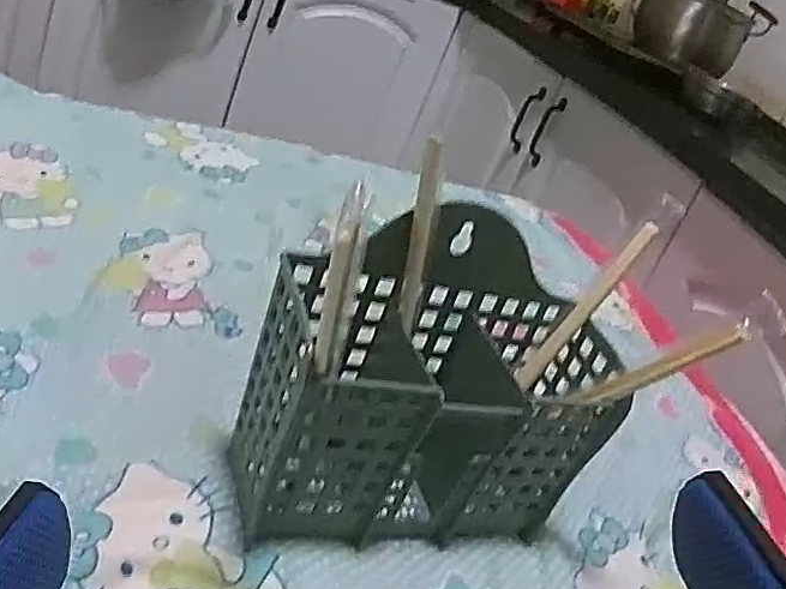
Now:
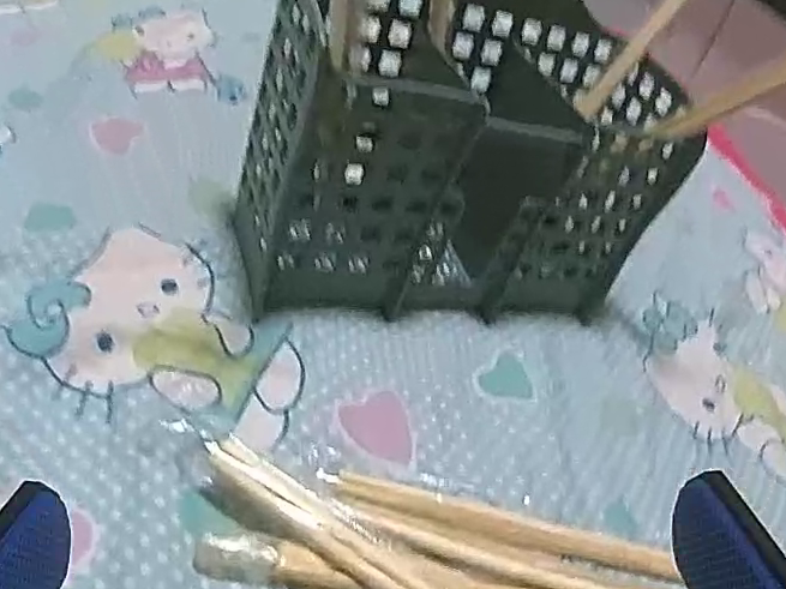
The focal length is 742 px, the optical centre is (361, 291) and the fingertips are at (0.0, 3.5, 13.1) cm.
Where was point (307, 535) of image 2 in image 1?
out of view
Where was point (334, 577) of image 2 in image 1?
out of view
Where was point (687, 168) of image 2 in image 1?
[617, 421]
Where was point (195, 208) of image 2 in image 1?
[196, 445]
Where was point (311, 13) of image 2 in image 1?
[301, 303]
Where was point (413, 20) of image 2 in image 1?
[387, 301]
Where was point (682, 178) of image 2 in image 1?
[611, 432]
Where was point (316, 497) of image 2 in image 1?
out of view
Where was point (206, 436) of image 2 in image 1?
out of view
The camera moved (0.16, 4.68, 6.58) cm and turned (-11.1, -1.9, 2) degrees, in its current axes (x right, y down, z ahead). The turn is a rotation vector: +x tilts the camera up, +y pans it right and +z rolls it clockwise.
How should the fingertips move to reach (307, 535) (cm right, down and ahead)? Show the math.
In image 1: out of view, so can't triangulate
Depth ≈ 21.0 cm
Right of the camera ≈ -1.6 cm
Down from the camera ≈ 7.2 cm
From the fingertips = (right, down, depth) - fingertips = (-1.6, 7.2, 21.0) - (0.0, 3.5, 13.1) = (-1.6, 3.7, 7.9) cm
Between the fingers? no
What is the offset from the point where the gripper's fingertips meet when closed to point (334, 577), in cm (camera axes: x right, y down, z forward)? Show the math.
In image 1: out of view, so can't triangulate
Depth ≈ 20.7 cm
Right of the camera ≈ -0.8 cm
Down from the camera ≈ 8.5 cm
From the fingertips = (right, down, depth) - fingertips = (-0.8, 8.5, 20.7) - (0.0, 3.5, 13.1) = (-0.8, 5.0, 7.6) cm
Between the fingers? no
